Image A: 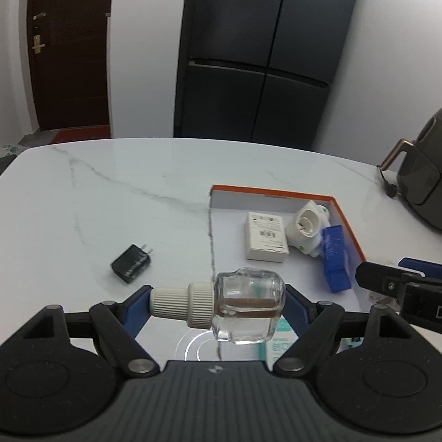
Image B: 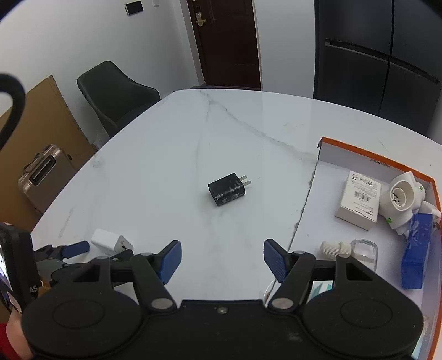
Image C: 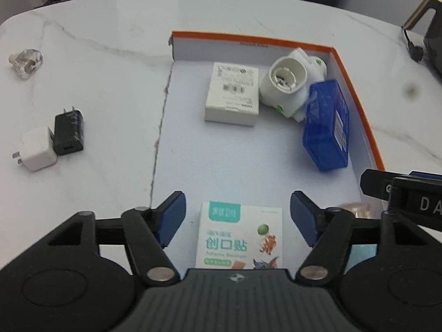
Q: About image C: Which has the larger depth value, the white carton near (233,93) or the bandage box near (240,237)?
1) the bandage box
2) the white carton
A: 2
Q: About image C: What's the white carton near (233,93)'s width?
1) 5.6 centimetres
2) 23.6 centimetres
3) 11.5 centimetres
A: 1
